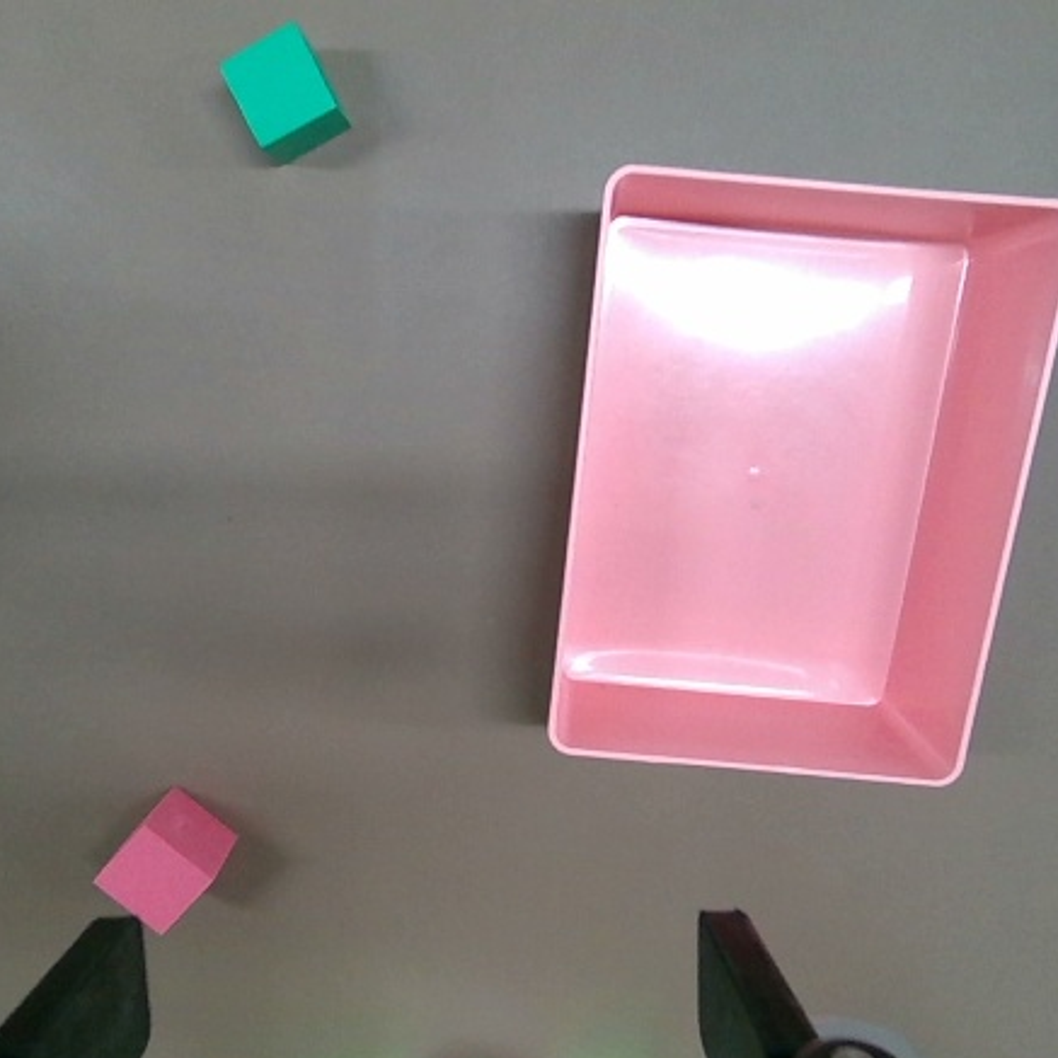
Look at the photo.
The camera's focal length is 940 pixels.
the pink bin at pixel <821, 357> depth estimate = 22.8 inches.
the pink bin at pixel <821, 357> span across = 9.9 inches.
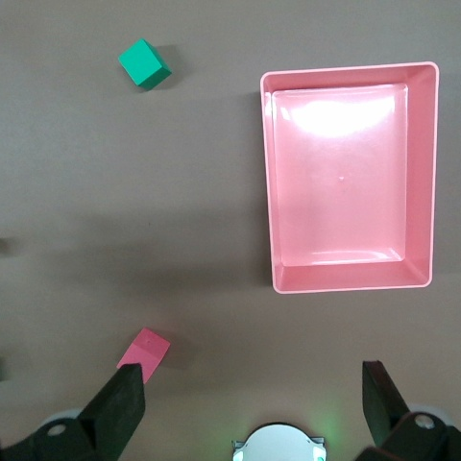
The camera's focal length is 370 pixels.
the pink bin at pixel <349, 132> depth estimate = 24.0 inches.
